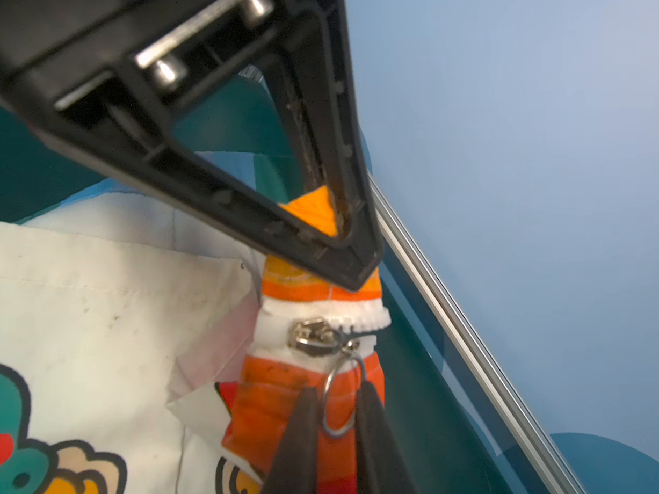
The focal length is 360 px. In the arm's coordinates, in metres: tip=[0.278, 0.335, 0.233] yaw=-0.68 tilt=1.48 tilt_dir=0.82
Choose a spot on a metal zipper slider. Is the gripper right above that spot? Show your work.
Metal zipper slider: pixel (312, 334)
Spot straight below the gripper: (327, 404)
Gap right in the picture: about -0.011 m
Gap up in the picture: about 0.010 m
Picture right, in the arm's axes = (cos(yaw), sin(yaw)) = (cos(-0.68), sin(-0.68)) = (0.778, -0.629)
Picture up, in the arm's axes = (-sin(yaw), cos(yaw)) = (0.629, 0.778)
Move = gap right * picture right + gap up * picture up = -0.011 * (0.778, -0.629) + 0.010 * (0.629, 0.778) = (-0.002, 0.015) m
Goal = tip + move = (0.278, 0.335) + (-0.002, 0.015) = (0.276, 0.350) m
Distance to move = sqrt((-0.002)^2 + 0.015^2) = 0.015 m
Lined up (within 0.02 m)? 0.015 < 0.02, so yes
